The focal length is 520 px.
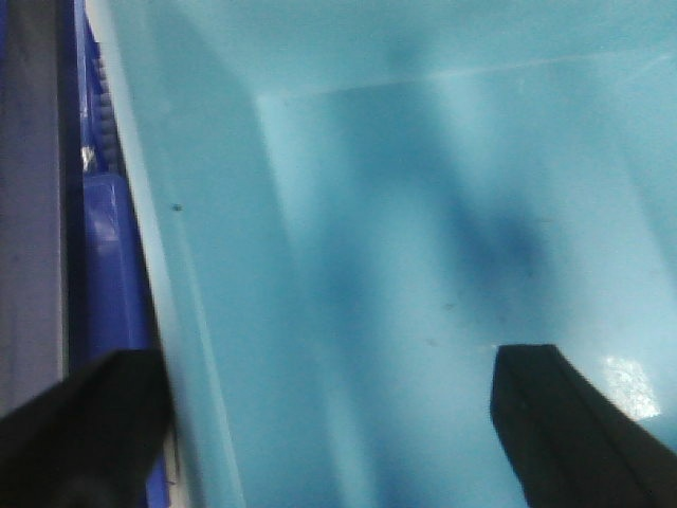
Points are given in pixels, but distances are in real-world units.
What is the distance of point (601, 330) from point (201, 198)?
0.569ft

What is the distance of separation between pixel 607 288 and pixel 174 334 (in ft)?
0.62

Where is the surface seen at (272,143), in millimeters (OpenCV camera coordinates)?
(-25, -41, 243)

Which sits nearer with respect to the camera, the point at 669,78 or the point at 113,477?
the point at 113,477

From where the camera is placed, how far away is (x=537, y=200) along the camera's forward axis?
231 mm

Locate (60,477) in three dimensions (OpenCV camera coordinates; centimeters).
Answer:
(-4.0, 3.7, 7.9)

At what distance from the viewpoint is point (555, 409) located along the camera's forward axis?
87mm

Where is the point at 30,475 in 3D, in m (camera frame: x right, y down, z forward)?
(-0.041, 0.034, 0.073)

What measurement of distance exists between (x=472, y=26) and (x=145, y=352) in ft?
0.65

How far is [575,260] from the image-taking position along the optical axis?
224 millimetres

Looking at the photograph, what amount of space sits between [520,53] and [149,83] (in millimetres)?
175

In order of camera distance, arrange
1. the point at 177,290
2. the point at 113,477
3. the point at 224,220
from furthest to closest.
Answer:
the point at 224,220 > the point at 177,290 > the point at 113,477

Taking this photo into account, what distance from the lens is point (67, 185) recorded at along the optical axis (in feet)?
0.82

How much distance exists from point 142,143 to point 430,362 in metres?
0.14

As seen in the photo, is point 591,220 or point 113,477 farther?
point 591,220

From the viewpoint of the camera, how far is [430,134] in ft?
0.75

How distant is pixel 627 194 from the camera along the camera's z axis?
0.24 m

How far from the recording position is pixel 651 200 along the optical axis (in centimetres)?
24.4

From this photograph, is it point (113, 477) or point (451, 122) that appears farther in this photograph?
point (451, 122)

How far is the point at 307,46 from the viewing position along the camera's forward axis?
221 millimetres

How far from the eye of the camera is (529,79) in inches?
9.55

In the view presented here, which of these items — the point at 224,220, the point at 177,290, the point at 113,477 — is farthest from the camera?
the point at 224,220

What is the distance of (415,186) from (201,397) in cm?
13.5
